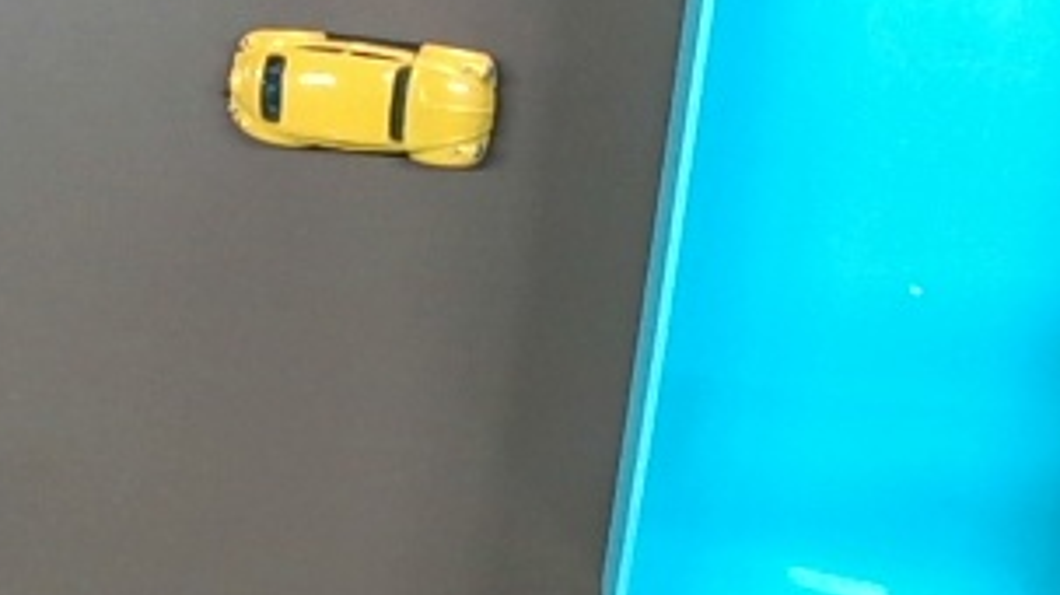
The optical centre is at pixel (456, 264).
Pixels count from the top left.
Give me the signed offset of the car from the camera along each of the axes x right, y down, z forward, in centimetres.
(-3.7, -6.6, 53.0)
